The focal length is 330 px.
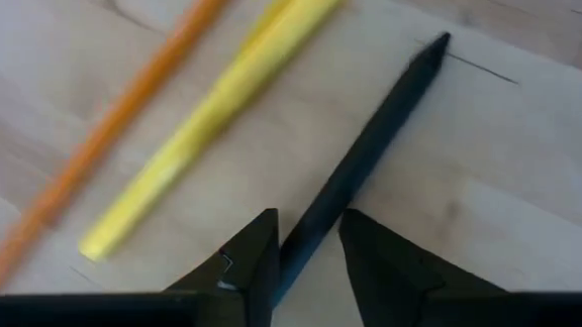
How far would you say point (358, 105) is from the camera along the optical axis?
10.8 cm

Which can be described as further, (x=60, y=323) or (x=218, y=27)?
(x=218, y=27)

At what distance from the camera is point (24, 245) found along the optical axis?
11.6cm

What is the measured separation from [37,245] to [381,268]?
4.72 inches

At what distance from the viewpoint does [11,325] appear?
0.035 meters

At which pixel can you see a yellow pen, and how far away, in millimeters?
(218, 113), 109 millimeters

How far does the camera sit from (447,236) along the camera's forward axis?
101 mm

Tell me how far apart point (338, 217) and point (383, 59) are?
54 mm

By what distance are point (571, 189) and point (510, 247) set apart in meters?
0.025

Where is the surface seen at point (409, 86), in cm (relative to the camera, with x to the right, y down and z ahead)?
(3.7, -2.4, 10.3)

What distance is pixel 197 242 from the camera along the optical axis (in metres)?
0.109

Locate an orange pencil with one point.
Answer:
(108, 133)

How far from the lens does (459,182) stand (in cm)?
10.3

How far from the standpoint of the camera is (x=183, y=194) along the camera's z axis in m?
0.112

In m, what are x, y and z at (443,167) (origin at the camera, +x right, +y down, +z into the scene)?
(0.048, 0.001, 0.104)

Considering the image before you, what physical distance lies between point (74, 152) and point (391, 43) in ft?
0.390

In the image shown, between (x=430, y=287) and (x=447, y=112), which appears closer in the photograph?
(x=430, y=287)

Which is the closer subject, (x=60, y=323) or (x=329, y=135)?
(x=60, y=323)

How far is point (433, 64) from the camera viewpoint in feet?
0.341

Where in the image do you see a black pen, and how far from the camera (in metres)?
[381,123], 0.103 metres
